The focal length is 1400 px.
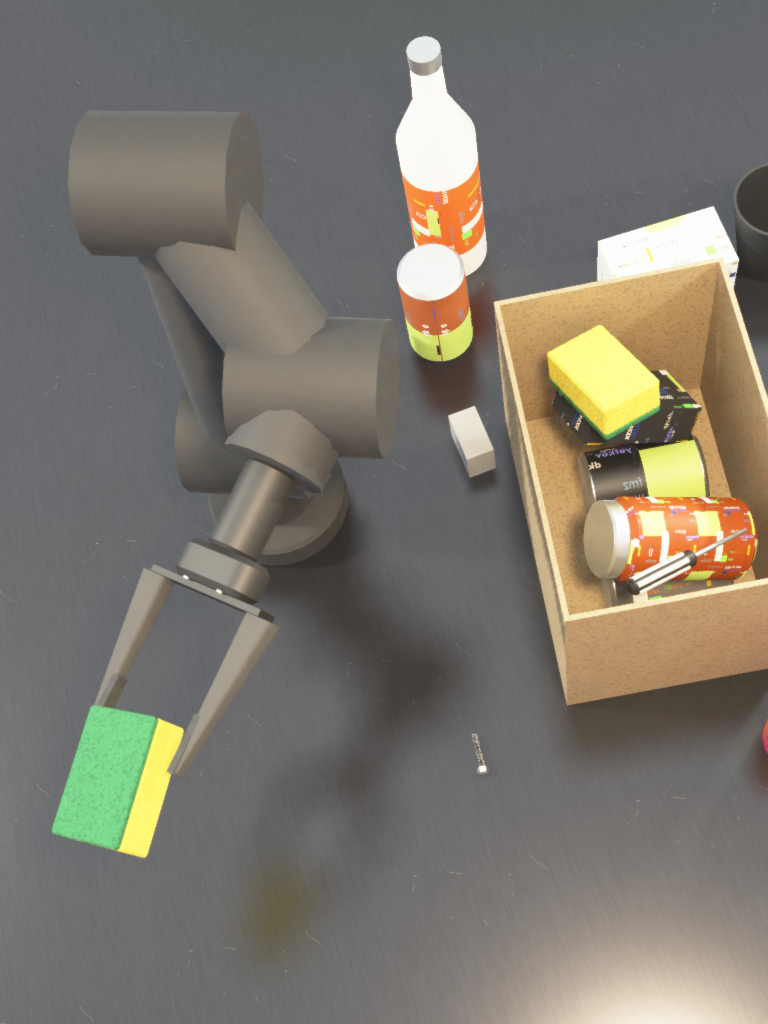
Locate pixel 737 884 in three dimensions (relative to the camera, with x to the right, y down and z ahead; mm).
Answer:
(302, 318, 1194)

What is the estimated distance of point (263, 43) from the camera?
1.664 meters

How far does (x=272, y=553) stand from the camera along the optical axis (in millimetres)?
1346

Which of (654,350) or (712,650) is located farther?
(654,350)

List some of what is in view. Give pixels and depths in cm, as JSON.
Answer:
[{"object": "bottle", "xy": [440, 162], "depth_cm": 131.9}, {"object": "can", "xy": [651, 474], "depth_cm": 128.3}]

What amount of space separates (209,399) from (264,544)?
19.3 cm

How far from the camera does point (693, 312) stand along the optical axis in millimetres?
1267

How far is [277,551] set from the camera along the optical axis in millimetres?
1345

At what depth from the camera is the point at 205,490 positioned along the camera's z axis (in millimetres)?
1272

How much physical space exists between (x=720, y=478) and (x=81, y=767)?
2.238 ft

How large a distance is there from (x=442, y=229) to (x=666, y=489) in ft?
1.165

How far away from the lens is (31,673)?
4.460 feet

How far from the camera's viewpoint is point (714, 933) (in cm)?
118.0

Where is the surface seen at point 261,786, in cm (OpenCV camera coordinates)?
(-11.2, 25.2, 128.3)

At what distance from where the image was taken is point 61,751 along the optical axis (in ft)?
4.337

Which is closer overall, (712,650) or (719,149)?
(712,650)

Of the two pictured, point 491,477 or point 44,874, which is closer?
point 44,874

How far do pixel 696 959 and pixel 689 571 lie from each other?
1.068ft
